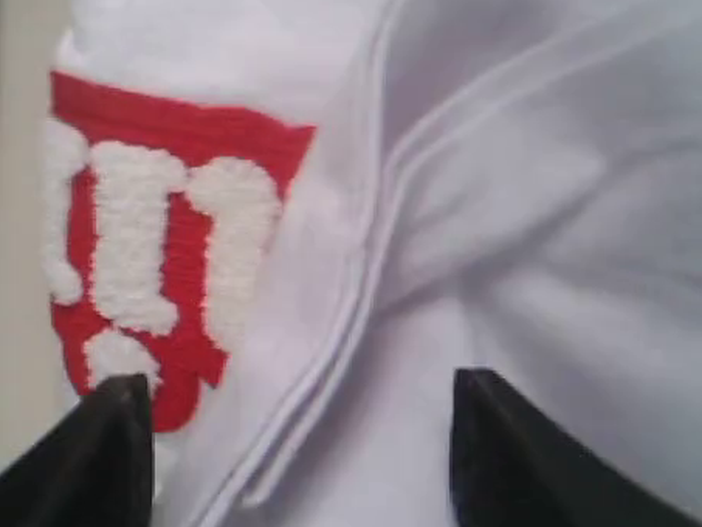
Which is closer: the surface at (527,146), the surface at (104,93)?
the surface at (527,146)
Checking: how far is the surface at (5,82) from my camera right now?
9.4 in
What distance separates the surface at (5,82) from the surface at (137,121)?
2.8 in
Between the surface at (137,121) and the surface at (2,106), what's closest to the camera?
the surface at (137,121)
Roughly how far is the surface at (544,465) from the surface at (104,93) in the actual scene?
6.3 in
Calculate the distance from the surface at (2,106) to the surface at (11,382).
3.9 in
Distance of the surface at (544,465) from the lens?
3.5 in
